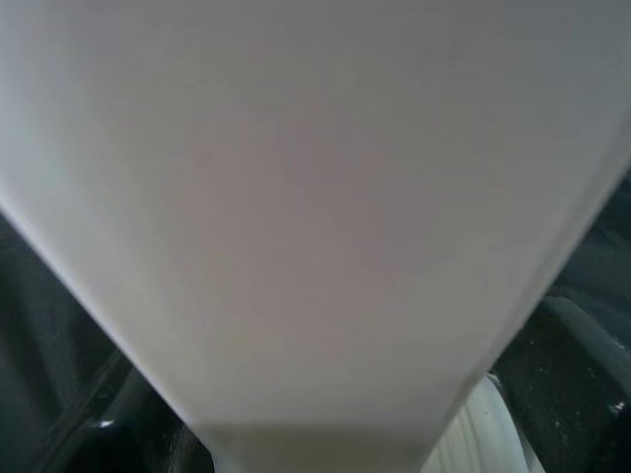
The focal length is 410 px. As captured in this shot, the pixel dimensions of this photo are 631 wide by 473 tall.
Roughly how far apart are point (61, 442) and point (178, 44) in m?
0.054

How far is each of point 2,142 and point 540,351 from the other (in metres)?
0.083

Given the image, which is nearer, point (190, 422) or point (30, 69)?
point (30, 69)

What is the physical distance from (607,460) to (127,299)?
7.3 cm

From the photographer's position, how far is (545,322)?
7.0cm

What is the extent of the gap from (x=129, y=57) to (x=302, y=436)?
0.180ft

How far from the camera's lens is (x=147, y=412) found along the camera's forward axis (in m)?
0.061

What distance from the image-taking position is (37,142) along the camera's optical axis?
1.71 inches

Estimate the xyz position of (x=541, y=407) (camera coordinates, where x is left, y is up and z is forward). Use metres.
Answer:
(-0.039, -0.030, 0.069)

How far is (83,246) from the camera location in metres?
0.052

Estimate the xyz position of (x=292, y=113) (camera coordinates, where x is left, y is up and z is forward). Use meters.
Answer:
(0.002, 0.013, 0.044)

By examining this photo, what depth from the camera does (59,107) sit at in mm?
42

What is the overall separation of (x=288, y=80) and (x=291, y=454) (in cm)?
5.4

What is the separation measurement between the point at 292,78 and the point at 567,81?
1.18 inches

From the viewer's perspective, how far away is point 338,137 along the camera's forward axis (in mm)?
45

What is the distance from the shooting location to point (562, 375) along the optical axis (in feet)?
0.215

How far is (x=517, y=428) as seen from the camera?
0.287ft

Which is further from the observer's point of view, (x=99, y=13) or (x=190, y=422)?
(x=190, y=422)

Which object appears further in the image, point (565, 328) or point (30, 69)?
point (565, 328)

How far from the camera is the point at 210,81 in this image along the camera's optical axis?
42 mm

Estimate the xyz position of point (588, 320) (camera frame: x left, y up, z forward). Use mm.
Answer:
(-45, -14, 66)
